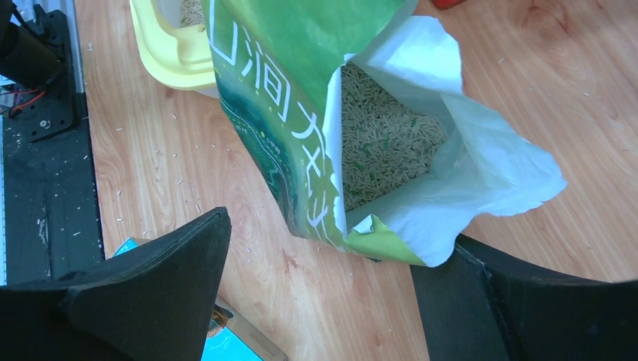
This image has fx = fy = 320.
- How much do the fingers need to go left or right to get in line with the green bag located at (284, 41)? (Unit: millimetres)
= left: 13
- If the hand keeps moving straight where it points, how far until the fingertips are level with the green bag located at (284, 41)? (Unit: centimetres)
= 5.2
